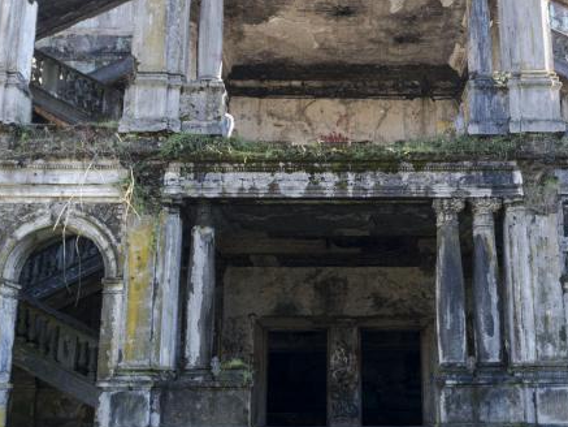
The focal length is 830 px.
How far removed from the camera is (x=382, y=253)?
17.3 metres

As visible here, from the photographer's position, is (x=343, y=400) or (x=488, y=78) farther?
(x=343, y=400)

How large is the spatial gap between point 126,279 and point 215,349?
4.73 metres

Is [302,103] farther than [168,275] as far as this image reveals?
Yes

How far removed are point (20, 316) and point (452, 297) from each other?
7.63 m

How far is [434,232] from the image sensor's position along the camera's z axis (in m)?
15.7

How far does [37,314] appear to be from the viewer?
15115 mm

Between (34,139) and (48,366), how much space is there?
389 centimetres

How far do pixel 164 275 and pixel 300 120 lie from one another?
6634mm

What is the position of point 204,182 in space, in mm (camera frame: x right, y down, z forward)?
(-1204, -470, 12943)

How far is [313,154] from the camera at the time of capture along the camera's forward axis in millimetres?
12799

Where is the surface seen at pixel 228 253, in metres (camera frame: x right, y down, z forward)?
(-1.12, 0.81, 17.16)

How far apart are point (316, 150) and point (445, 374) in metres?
3.88

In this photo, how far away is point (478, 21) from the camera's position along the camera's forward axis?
1362 cm

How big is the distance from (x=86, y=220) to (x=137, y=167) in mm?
1149

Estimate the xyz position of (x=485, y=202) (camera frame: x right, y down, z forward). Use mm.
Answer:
(3116, -170, 12672)

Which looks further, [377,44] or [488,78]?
[377,44]

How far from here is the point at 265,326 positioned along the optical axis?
57.6 feet

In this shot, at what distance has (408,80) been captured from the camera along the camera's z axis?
18245 mm

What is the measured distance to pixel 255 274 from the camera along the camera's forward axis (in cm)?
1758

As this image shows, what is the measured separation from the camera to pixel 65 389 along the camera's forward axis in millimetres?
14496
